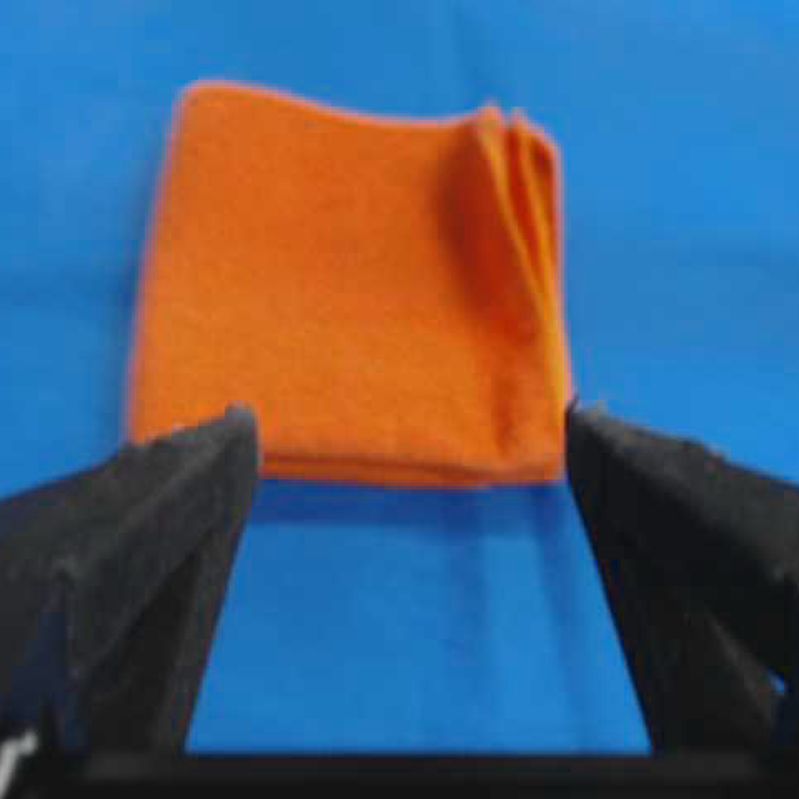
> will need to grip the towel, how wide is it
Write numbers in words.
one hundred forty-five millimetres
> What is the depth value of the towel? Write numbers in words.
three hundred seventy-three millimetres
